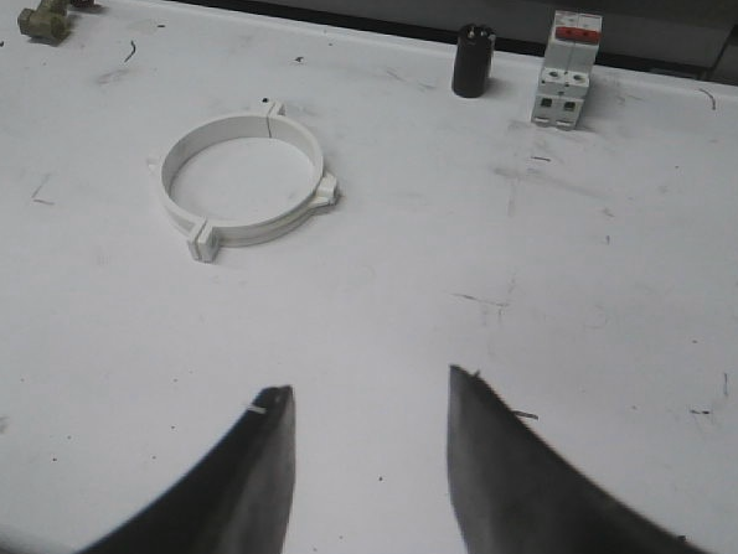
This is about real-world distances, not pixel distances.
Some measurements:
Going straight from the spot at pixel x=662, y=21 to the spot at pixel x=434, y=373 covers 14.4 inches.
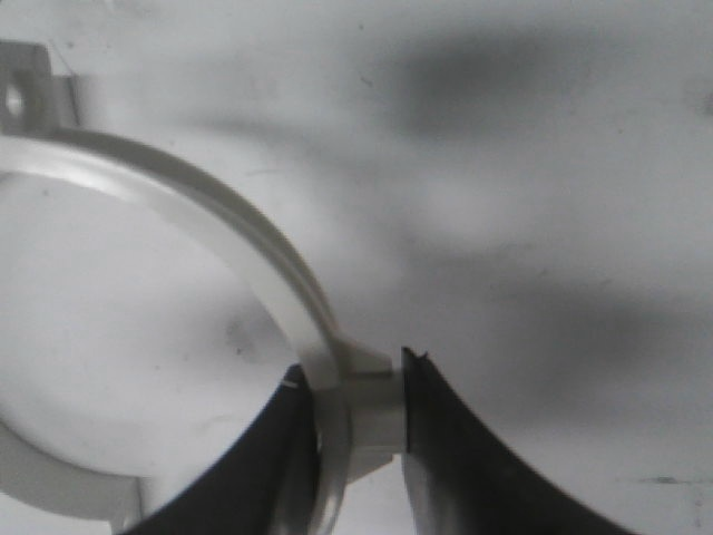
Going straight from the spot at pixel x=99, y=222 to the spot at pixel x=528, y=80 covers 5.3 inches.
